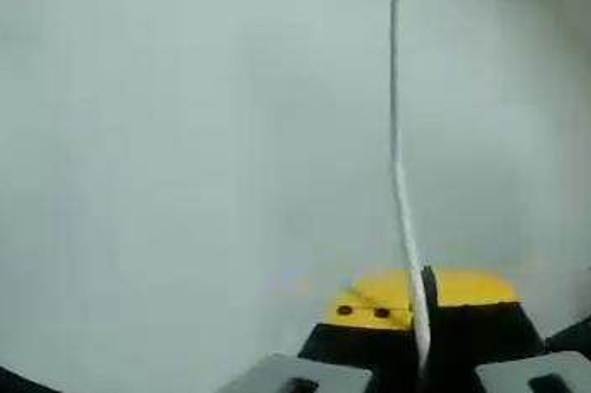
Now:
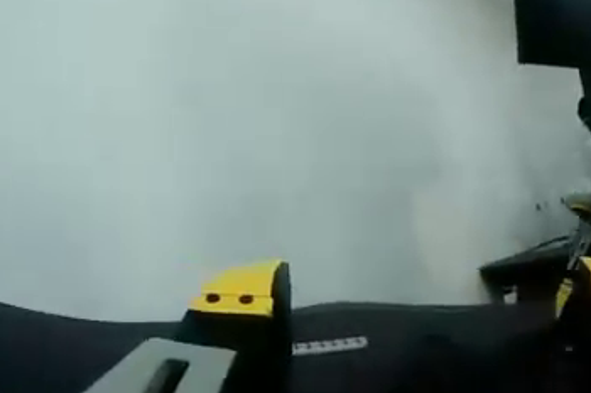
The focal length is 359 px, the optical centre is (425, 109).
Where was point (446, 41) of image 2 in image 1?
[536, 110]
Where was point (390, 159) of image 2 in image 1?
[470, 252]
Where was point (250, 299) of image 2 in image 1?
on the gripper
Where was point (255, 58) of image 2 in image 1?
[337, 157]
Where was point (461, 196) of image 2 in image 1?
[533, 279]
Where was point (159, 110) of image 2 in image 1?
[228, 226]
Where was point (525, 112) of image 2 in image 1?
out of view
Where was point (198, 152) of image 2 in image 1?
[271, 268]
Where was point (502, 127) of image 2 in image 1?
[581, 198]
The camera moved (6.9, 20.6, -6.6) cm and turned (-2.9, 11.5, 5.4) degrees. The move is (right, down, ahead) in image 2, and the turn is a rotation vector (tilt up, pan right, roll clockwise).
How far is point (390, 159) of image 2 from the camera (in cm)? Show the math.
In image 1: (470, 252)
Lens distortion: too large to triangulate
Depth by eye ≈ 105.1 cm
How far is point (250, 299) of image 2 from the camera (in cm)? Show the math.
In image 1: it moves with the camera, so can't triangulate
Depth by eye ≈ 7.9 cm
